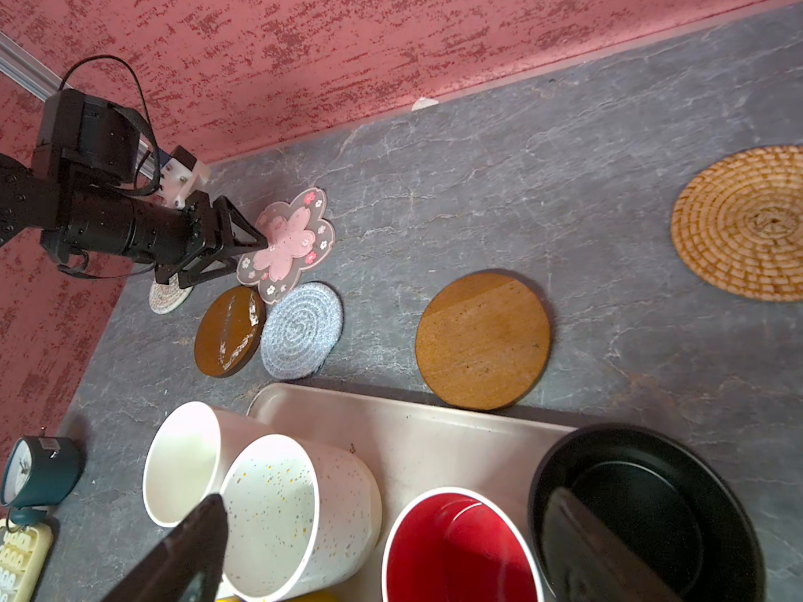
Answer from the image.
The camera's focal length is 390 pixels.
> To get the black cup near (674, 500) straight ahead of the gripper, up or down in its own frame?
Down
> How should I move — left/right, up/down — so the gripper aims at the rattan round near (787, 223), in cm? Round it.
Right: 26 cm / up: 2 cm
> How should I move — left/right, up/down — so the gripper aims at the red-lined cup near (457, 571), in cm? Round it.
Right: 5 cm / down: 18 cm
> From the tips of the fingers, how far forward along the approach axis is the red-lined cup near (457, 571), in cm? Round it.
9 cm
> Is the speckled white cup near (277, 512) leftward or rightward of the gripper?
Left
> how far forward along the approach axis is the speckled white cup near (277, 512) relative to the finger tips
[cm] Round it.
15 cm
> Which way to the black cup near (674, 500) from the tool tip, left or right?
Right
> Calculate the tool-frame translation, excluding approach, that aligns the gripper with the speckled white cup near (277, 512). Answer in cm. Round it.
Left: 8 cm / down: 20 cm
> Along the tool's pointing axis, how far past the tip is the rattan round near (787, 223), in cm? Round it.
18 cm
